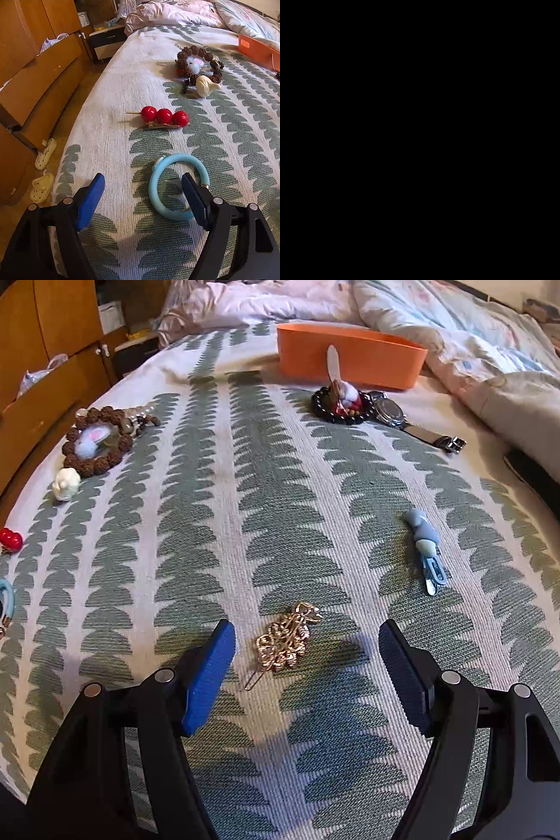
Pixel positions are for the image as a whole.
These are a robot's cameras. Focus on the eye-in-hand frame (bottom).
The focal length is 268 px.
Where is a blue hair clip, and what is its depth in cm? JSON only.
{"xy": [426, 547], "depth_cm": 13.7}
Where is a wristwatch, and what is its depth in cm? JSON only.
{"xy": [396, 413], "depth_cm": 23.4}
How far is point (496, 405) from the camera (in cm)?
22.4
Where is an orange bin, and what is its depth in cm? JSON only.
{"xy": [349, 355], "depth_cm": 24.7}
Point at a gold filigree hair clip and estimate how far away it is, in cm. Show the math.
Position in the image: (288, 644)
Endpoints: (264, 633), (296, 663)
Size in the image = √((296 - 264)² + (663 - 633)²) = 44 px
Actual size ≈ 2.1 cm
Distance from the camera = focal length × actual size / size in the image = 268 × 2.1 / 44 = 12.8 cm
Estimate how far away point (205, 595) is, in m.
0.14
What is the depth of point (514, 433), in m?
0.22
